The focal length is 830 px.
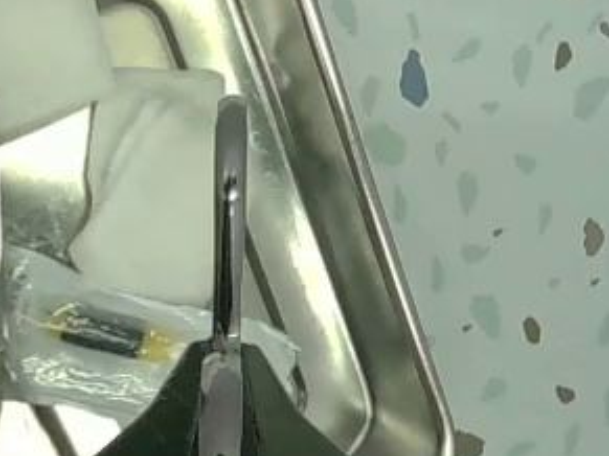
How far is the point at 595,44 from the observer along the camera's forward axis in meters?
0.37

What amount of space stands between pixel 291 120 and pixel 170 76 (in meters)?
0.05

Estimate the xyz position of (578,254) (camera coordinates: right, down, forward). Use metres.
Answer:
(0.121, 0.012, 0.376)

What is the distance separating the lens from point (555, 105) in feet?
1.19

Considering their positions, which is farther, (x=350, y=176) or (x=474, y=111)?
(x=474, y=111)

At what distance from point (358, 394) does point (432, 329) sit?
0.04 metres

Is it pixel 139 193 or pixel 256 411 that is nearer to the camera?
pixel 256 411

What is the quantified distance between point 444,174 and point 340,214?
0.07m

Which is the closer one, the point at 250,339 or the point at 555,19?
the point at 250,339

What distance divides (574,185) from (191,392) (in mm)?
292

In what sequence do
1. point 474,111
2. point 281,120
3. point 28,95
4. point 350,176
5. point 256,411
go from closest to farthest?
point 256,411 → point 28,95 → point 350,176 → point 281,120 → point 474,111

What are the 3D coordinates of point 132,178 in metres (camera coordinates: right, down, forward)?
(-0.056, -0.016, 0.267)

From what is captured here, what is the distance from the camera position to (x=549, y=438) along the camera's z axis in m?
0.38

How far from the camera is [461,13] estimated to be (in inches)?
13.20

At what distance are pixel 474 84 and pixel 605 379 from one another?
0.16 m

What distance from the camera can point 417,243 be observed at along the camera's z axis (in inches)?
13.29

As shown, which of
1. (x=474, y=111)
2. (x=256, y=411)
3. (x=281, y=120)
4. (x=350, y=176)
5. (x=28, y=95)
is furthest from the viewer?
(x=474, y=111)

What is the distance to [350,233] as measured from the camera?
0.964 ft

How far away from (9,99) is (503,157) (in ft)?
0.66

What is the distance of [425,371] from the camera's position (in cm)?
28.9

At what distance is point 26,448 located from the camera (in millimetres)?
274

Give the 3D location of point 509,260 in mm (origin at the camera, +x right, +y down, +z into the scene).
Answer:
(87, 14, 360)

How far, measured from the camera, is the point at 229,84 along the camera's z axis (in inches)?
11.49
